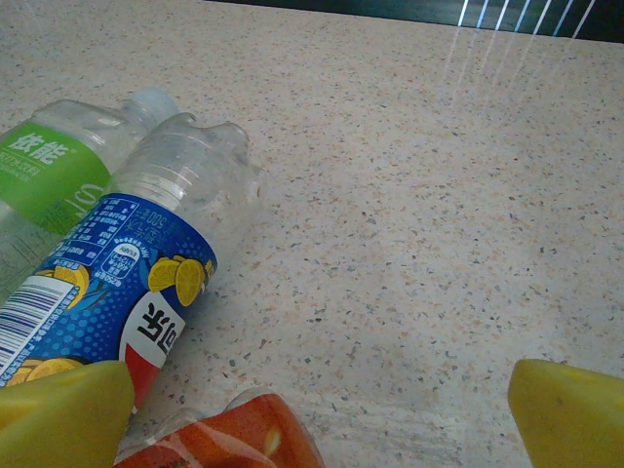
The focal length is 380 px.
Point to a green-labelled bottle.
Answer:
[48,175]

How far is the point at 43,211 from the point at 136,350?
0.08 meters

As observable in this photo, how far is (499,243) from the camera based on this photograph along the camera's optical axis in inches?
8.30

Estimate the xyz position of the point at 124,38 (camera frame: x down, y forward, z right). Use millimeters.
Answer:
(-187, 353, -177)

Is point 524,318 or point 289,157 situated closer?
point 524,318

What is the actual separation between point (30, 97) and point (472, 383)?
0.36 metres

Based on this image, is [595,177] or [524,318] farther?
[595,177]

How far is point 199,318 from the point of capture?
180 millimetres

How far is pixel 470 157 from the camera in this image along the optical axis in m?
0.26

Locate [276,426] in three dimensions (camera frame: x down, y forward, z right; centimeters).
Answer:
(5.0, 10.1, -1.0)

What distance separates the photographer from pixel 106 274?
127mm

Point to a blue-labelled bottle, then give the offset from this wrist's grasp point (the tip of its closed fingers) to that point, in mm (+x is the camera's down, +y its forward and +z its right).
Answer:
(118, 292), offset (-16, 33, -66)

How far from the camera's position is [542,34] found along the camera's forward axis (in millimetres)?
374

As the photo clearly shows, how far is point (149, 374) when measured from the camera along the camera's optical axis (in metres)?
0.13

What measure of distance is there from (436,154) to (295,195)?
0.10 m

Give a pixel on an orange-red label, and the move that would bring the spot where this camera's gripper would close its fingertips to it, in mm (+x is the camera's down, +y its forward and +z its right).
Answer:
[234, 439], offset (17, 4, -22)

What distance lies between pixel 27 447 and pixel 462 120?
0.974ft

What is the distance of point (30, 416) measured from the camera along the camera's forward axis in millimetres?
64

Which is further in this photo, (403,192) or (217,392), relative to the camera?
(403,192)

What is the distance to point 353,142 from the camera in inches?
10.36
